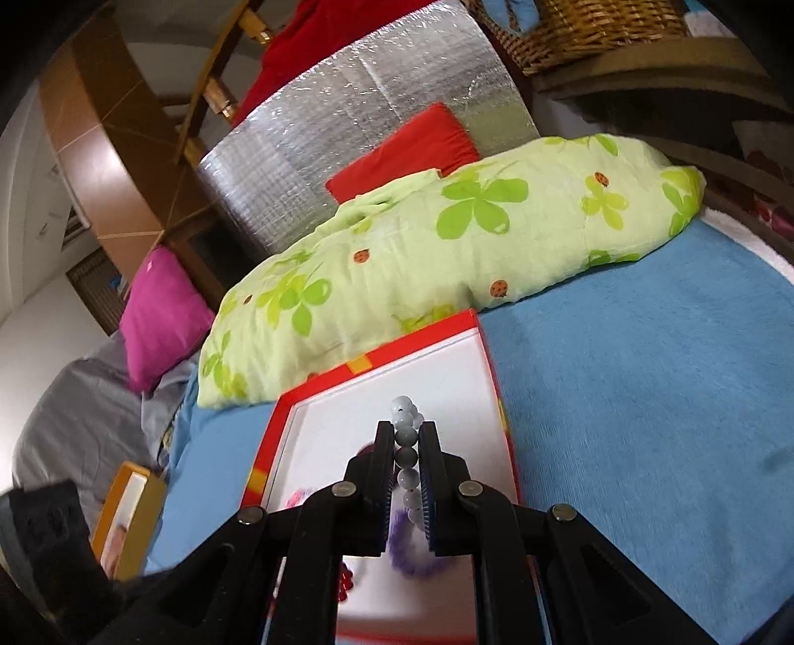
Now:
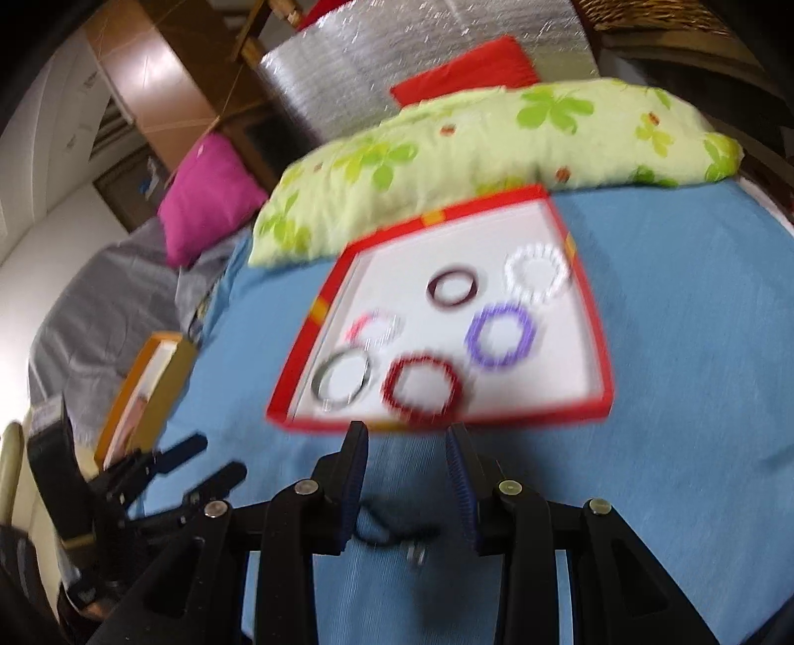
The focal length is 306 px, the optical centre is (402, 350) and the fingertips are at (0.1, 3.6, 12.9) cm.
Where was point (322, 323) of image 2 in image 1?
[264, 489]
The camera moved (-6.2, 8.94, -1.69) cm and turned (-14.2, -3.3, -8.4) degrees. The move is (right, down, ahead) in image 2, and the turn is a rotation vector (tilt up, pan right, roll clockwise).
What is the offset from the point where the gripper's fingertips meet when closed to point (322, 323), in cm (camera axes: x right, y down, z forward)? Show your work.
In image 1: (264, 489)
Lens distortion: too large to triangulate
Estimated depth ≈ 33.9 cm
Right of the camera = (x − centre x) × depth ÷ focal length = (322 − 402) × 33.9 ÷ 306 = -8.9 cm
Down from the camera = (y − centre y) × depth ÷ focal length = (323 − 350) × 33.9 ÷ 306 = -3.0 cm
From the fingertips = (right, down, depth) − fingertips = (-8.9, -3.0, 33.9) − (0.1, 3.6, 12.9) = (-9.0, -6.6, 21.0) cm
If I closed now, would that point be between the fingertips? no
